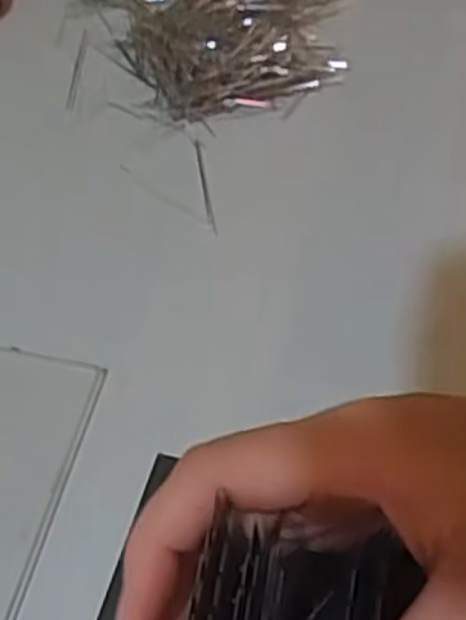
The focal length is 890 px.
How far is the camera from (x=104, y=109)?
1.256 ft

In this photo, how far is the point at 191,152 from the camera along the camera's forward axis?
37.2cm

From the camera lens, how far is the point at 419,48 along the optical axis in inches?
15.67

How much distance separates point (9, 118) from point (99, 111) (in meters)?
0.040

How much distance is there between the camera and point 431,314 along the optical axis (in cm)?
31.7

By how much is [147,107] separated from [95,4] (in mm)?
70

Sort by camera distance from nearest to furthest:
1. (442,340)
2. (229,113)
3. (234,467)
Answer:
1. (234,467)
2. (442,340)
3. (229,113)

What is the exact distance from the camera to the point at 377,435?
208 millimetres

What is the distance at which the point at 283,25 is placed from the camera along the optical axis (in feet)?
1.309

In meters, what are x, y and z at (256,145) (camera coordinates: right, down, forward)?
(0.009, -0.065, 0.374)

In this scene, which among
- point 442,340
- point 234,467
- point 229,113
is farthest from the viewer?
point 229,113

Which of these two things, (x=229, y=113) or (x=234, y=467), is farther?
(x=229, y=113)

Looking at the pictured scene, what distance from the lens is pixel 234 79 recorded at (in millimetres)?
379

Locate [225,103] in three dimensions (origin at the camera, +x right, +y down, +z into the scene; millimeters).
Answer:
(-4, -82, 374)

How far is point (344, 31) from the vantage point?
397 mm

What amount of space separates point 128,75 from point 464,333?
180mm

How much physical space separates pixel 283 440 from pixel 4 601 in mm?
117

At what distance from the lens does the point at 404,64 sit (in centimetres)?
39.0

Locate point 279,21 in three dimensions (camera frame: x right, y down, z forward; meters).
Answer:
(0.019, -0.121, 0.401)

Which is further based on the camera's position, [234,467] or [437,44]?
[437,44]

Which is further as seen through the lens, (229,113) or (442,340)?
(229,113)

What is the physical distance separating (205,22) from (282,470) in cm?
25.3

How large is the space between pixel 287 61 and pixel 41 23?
11.5 cm
